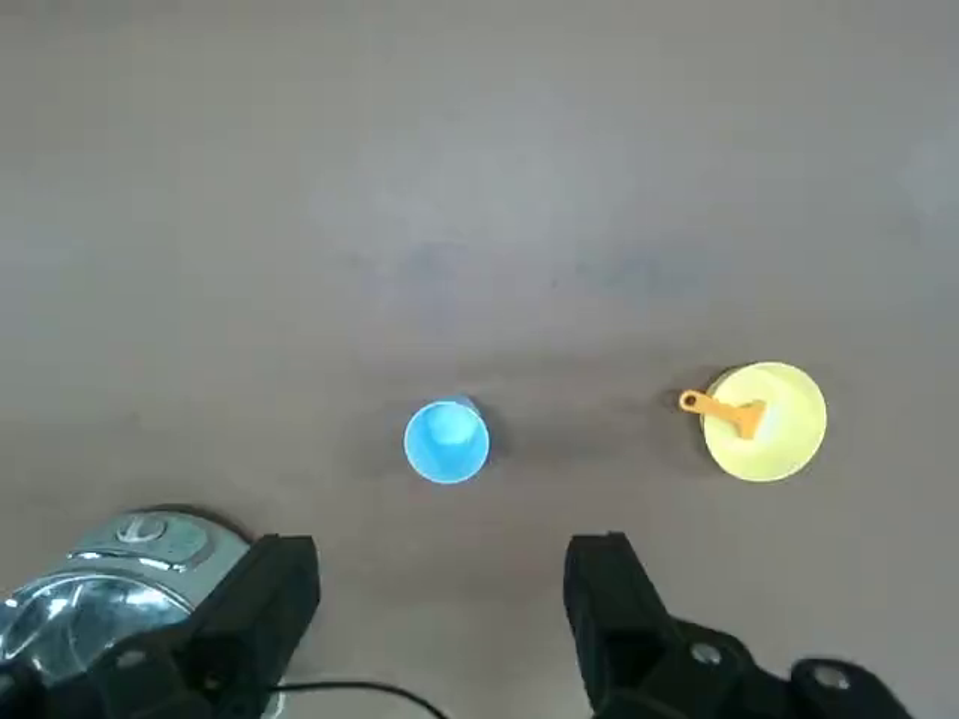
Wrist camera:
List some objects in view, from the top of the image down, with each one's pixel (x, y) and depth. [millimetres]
yellow bowl: [791, 429]; 583 mm
blue cup: [447, 441]; 597 mm

